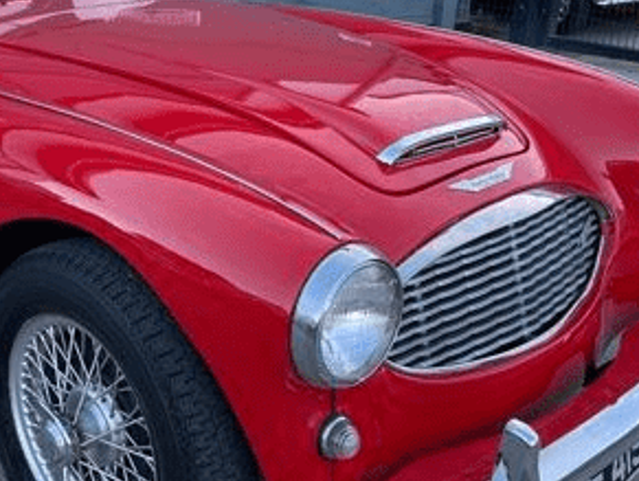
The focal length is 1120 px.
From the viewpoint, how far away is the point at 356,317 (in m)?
1.95

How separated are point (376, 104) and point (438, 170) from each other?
27 cm

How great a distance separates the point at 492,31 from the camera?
8309 millimetres

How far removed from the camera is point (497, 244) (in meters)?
2.30

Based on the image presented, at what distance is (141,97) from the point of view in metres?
2.40

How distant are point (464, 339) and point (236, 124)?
627mm

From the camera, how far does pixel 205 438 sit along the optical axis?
2031 mm

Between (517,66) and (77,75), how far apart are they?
4.12ft

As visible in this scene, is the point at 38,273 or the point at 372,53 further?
the point at 372,53

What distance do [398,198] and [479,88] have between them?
0.80m

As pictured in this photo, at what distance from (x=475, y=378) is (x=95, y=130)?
90 cm

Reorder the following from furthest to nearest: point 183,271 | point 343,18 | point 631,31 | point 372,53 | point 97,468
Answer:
1. point 631,31
2. point 343,18
3. point 372,53
4. point 97,468
5. point 183,271

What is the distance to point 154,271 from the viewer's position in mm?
2013

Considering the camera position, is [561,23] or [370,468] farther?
[561,23]

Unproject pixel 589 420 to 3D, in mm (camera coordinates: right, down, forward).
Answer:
(524, 352, 2301)

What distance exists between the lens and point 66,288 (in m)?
2.14

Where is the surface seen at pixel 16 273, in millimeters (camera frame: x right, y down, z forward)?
(-626, 69, 2269)

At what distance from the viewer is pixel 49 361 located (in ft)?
7.75

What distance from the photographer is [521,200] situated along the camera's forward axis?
2.36m

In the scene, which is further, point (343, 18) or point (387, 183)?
point (343, 18)

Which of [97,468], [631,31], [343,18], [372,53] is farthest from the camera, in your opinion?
[631,31]

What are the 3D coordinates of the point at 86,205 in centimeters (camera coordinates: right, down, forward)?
(-44, -7, 210)

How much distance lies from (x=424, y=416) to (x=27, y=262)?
842 millimetres
